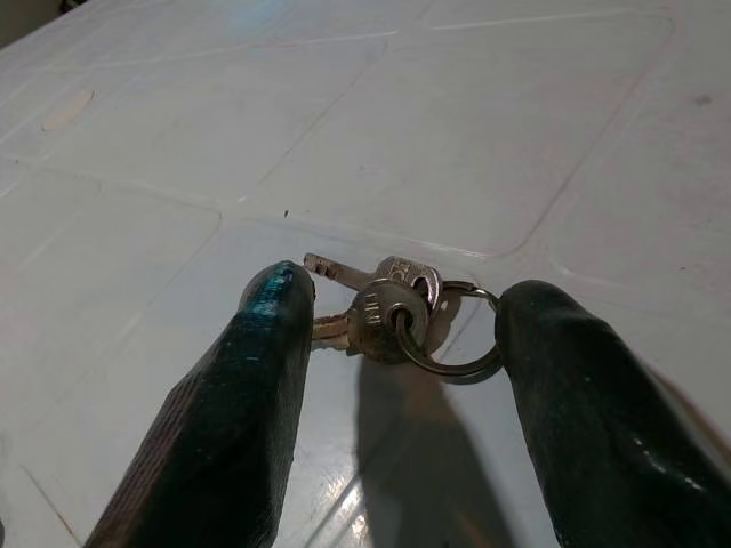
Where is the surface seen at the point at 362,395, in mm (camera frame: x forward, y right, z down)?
(113, -1, 30)

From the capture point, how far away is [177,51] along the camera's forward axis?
335 millimetres

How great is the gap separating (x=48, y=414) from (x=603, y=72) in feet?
0.709

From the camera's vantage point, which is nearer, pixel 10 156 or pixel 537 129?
pixel 537 129

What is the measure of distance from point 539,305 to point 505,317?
0.046 feet

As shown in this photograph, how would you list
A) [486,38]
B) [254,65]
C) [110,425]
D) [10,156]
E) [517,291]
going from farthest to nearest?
1. [10,156]
2. [254,65]
3. [486,38]
4. [110,425]
5. [517,291]

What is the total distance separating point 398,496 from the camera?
98 mm

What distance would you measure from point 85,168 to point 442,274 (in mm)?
239

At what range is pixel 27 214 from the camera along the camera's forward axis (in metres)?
0.257

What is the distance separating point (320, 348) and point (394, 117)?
0.332ft

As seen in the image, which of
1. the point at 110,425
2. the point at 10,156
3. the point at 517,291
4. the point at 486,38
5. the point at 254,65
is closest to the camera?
the point at 517,291

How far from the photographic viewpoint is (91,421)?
0.461 ft

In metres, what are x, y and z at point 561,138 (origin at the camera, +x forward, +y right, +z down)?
(0.142, 0.060, -0.041)

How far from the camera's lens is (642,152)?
0.420ft

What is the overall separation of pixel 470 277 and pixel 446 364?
0.026m

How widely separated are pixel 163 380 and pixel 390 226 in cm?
8.4

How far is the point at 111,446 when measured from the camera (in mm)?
131

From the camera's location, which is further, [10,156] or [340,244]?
[10,156]

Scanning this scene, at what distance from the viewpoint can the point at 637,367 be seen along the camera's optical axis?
0.066 meters

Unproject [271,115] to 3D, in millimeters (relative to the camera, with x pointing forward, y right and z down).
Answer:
(219, -45, -74)

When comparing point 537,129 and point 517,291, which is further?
point 537,129

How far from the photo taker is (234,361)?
6.6 centimetres

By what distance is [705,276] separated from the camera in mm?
101
